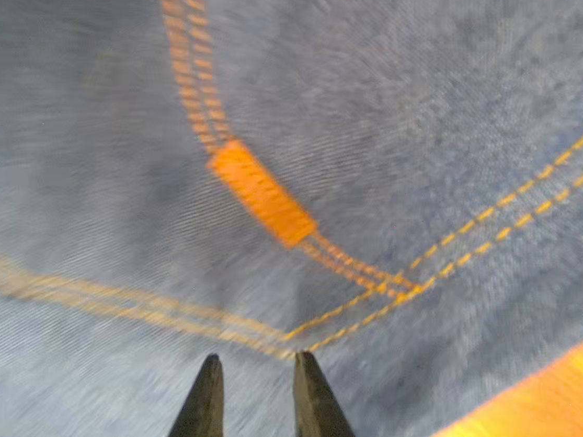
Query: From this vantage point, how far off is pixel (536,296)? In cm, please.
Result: 11.5
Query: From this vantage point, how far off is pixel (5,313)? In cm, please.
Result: 10.3
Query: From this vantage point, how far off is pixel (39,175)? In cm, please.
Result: 9.0
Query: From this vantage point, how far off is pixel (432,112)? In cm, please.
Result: 8.7
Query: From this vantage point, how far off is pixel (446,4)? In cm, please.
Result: 7.5
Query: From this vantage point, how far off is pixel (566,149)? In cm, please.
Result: 8.8
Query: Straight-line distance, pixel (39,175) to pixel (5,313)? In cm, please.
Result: 4.3
